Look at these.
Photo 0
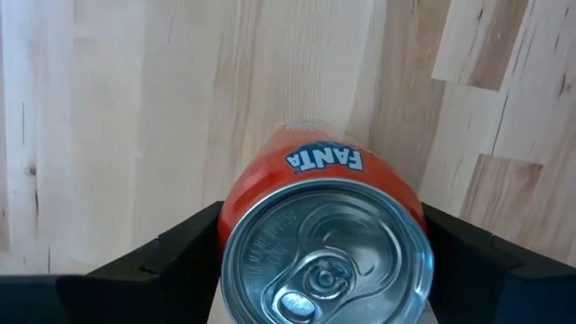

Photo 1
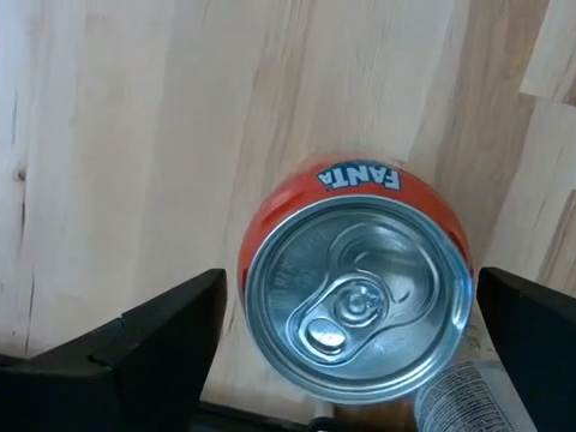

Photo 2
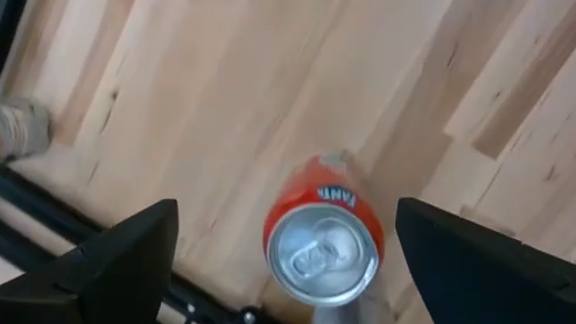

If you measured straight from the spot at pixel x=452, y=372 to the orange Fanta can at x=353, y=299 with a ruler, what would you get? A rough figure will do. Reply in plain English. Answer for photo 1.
Somewhere around 4 in.
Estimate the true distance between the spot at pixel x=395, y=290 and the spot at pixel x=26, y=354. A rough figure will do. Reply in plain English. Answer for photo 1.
It's about 10 in.
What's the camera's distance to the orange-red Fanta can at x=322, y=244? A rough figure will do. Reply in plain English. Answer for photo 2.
The camera is 7 in from the orange-red Fanta can at x=322, y=244.
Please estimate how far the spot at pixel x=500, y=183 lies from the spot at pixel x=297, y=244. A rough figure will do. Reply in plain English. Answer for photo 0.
Looks like 7 in.
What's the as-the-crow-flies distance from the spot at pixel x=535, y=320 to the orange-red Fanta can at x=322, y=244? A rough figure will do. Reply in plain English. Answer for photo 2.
5 in or so.
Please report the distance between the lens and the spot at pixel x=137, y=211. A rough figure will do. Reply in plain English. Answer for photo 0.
The camera is 8 in from the spot at pixel x=137, y=211.
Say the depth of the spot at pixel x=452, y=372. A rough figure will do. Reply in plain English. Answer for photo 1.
That's 7 in.
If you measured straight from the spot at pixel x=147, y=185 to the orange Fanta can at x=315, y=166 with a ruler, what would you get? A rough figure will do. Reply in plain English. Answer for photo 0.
~6 in
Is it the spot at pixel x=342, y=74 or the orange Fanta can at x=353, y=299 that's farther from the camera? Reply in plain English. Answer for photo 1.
The spot at pixel x=342, y=74 is farther.
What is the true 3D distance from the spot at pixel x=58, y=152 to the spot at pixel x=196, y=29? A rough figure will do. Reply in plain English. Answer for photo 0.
They're about 5 in apart.
